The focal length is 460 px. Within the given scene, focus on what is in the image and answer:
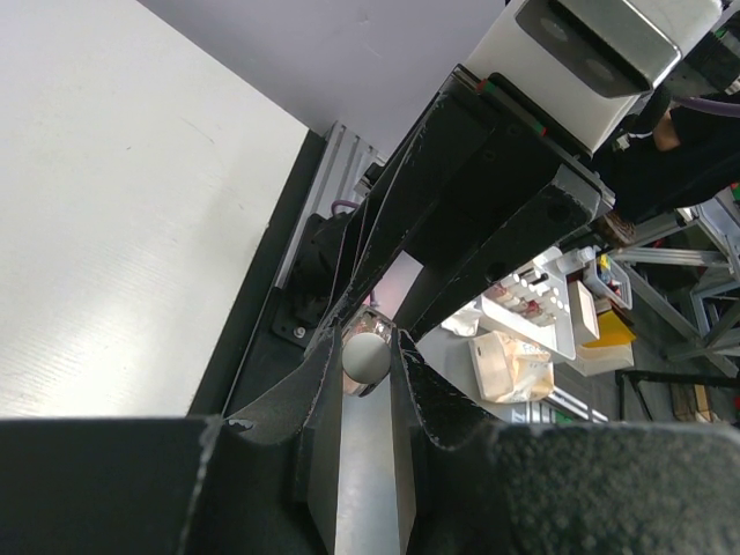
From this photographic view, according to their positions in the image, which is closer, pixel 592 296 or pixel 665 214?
pixel 665 214

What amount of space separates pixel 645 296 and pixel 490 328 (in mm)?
2586

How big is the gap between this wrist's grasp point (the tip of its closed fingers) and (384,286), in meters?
0.054

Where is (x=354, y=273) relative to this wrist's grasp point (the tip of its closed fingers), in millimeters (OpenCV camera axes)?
(-6, -22, 43)

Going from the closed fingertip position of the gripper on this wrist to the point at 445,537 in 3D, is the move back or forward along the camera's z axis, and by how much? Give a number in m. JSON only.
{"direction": "back", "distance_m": 0.098}

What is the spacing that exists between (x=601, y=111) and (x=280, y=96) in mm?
678

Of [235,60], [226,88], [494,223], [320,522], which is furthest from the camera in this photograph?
[235,60]

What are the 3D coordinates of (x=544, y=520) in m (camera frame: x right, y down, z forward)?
(0.012, 0.016, 0.030)

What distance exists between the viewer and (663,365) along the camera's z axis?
124.33 inches

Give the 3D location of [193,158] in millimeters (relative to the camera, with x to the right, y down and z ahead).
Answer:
(-224, -157, 565)

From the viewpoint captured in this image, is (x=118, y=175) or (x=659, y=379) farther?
(x=659, y=379)

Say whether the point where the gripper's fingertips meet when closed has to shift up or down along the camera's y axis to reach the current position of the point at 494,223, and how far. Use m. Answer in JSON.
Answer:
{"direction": "up", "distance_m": 0.042}

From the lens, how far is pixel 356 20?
0.626 metres

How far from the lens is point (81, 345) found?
16.40 inches

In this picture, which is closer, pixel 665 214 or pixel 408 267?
pixel 408 267

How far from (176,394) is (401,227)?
0.368 m

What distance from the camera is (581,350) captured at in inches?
97.03

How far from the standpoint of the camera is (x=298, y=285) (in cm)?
57.5

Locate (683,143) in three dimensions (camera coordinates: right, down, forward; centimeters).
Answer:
(100.5, -45.4, 144.7)

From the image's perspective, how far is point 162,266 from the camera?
0.492 meters

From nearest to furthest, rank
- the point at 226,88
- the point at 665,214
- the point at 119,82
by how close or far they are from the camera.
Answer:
the point at 119,82 < the point at 226,88 < the point at 665,214

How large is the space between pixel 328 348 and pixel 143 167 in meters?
0.494

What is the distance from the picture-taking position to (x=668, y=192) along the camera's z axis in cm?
158.6

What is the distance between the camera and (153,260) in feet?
1.600

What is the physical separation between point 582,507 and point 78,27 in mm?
697

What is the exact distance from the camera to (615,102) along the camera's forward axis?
15.2cm

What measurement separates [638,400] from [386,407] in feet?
9.265
